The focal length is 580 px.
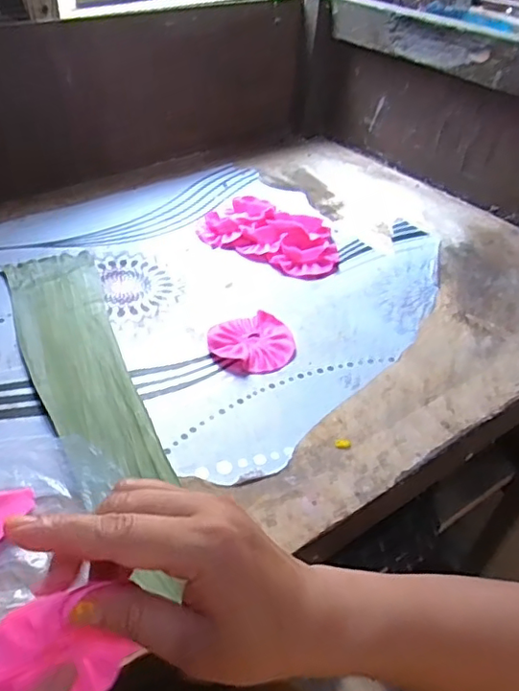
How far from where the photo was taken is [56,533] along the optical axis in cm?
20.8

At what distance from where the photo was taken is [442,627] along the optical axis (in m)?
0.279

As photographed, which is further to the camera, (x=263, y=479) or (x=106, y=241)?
(x=106, y=241)

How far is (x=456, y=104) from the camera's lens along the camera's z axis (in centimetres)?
71.2

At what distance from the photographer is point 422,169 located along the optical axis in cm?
79.6

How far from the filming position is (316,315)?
549mm

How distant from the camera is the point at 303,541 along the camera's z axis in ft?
1.195

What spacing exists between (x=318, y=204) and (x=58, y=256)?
1.049 feet

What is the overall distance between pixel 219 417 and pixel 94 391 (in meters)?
0.101

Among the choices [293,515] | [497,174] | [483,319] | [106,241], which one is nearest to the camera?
[293,515]

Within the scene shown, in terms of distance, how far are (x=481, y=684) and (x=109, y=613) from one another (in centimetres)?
17.8

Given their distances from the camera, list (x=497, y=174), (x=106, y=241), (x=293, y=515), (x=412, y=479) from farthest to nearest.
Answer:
(x=497, y=174)
(x=106, y=241)
(x=412, y=479)
(x=293, y=515)

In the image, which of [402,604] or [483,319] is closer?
[402,604]

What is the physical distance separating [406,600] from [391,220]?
0.508 meters

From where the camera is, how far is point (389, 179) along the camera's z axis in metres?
0.788

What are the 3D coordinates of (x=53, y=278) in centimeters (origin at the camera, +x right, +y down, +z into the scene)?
(-20.0, -6.5, 55.3)

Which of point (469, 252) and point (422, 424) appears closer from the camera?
point (422, 424)

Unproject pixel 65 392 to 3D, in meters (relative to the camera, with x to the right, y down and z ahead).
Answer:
(-0.152, 0.037, 0.443)

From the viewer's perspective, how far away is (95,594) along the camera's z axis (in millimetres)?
223

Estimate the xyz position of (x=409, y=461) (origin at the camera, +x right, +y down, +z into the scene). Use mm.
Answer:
(106, 84, 421)

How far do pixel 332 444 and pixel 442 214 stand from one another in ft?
1.314

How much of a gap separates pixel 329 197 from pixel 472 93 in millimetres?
189

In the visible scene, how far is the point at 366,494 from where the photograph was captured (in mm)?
397
